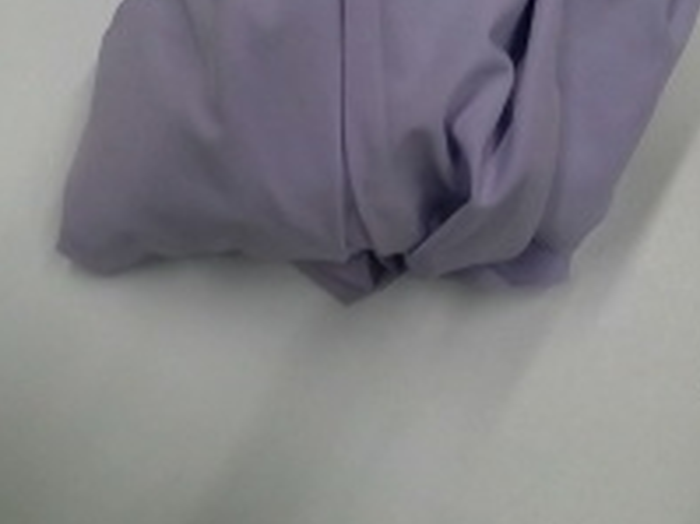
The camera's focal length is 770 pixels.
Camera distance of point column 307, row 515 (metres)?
0.205 m.
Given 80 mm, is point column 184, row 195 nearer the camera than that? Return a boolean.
False
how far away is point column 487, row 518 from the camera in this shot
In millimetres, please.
208 mm.
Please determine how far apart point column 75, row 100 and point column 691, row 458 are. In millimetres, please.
207 mm.
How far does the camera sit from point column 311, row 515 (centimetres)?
20.5 cm.
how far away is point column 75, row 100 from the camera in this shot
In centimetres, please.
23.3 cm.
